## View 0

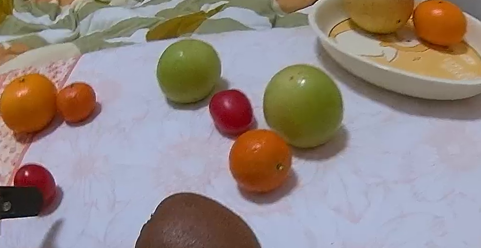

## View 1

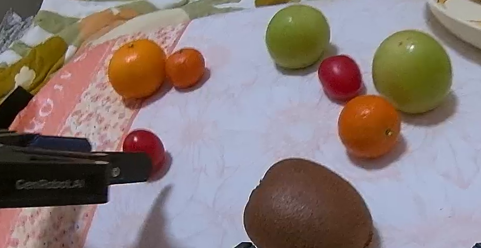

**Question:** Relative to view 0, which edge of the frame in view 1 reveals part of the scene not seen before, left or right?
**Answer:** left

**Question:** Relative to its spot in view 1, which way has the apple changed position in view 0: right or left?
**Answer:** left

